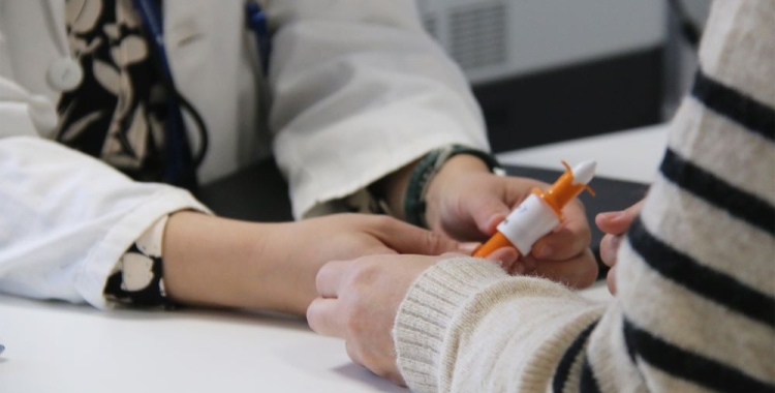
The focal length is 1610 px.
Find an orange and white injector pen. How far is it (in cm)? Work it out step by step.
Pixel: (539, 212)
Opposite edges: (477, 257), (595, 164)
Span in the image = √((595 − 477)² + (257 − 164)²) = 150 px
True span ≈ 10.5 cm
Distance = focal length × true span ÷ span in the image = 1610 × 10.5 ÷ 150 = 112.7 cm
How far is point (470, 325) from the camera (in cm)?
92.5
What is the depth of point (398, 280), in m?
0.996
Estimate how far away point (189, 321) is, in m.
1.132
